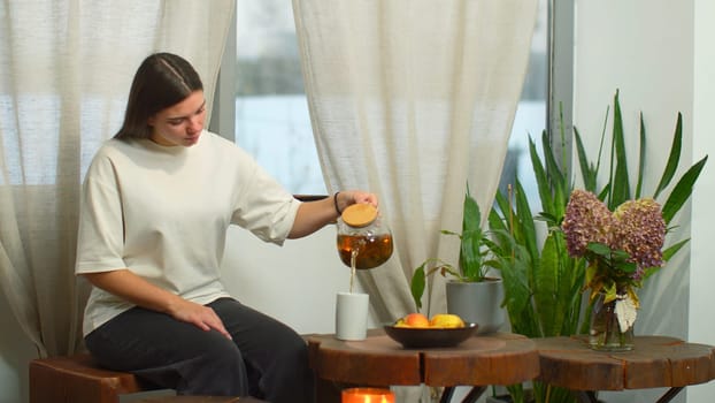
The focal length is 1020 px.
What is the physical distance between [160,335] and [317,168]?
1074mm

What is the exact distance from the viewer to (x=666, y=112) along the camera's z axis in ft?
11.2

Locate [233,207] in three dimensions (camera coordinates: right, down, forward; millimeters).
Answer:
(-360, 18, 2967)

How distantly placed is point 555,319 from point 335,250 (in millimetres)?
781

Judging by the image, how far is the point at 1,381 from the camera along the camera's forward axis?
3.03 meters

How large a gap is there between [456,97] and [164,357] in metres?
1.41

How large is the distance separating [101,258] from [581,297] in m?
1.63

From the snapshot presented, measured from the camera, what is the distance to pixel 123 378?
2578 mm

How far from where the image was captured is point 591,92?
12.5ft

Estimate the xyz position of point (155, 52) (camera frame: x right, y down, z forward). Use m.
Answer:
(-0.61, -0.45, 3.06)

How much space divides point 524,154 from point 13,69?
6.21 feet

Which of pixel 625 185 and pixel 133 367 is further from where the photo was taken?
pixel 625 185

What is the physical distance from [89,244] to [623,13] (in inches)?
81.7

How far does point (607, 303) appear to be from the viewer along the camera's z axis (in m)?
2.80

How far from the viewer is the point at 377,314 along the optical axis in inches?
135

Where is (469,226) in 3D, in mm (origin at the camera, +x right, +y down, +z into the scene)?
(372, 82, 3377)

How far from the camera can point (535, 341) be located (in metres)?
3.03

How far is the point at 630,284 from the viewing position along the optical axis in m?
2.79

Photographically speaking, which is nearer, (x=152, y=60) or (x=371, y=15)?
(x=152, y=60)

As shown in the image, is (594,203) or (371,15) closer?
(594,203)

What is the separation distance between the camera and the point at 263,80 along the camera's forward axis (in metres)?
3.43
